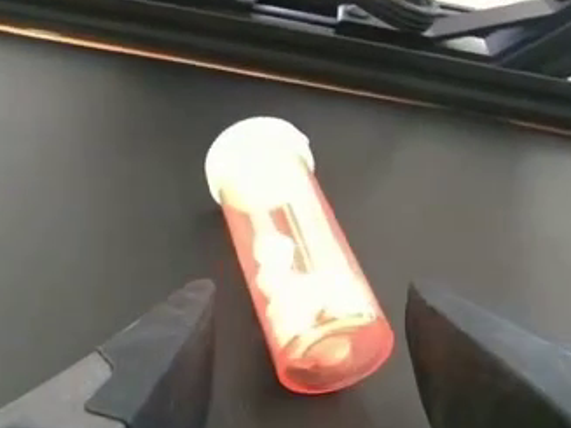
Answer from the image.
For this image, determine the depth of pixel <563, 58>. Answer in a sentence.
Pixel <563, 58> lies at roughly 20 centimeters from the camera.
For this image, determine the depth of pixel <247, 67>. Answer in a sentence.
Pixel <247, 67> lies at roughly 20 centimeters from the camera.
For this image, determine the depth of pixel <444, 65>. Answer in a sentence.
Pixel <444, 65> lies at roughly 20 centimeters from the camera.
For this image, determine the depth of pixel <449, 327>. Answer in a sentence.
Pixel <449, 327> lies at roughly 9 centimeters from the camera.
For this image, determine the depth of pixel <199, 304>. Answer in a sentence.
Pixel <199, 304> lies at roughly 9 centimeters from the camera.
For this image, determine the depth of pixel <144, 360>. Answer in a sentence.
Pixel <144, 360> lies at roughly 7 centimeters from the camera.
